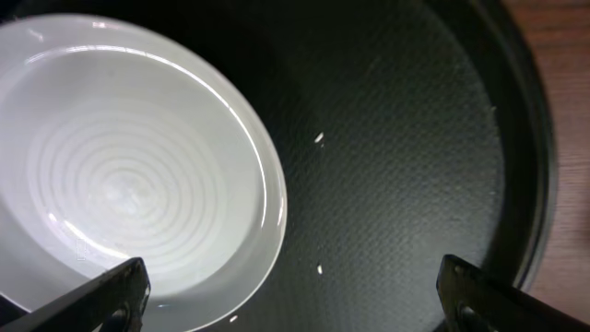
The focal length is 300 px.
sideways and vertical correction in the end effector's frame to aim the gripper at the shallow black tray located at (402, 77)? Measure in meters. right by 0.058 meters, up by 0.045 meters
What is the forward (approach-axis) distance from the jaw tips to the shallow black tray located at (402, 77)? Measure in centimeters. 9.4 centimeters
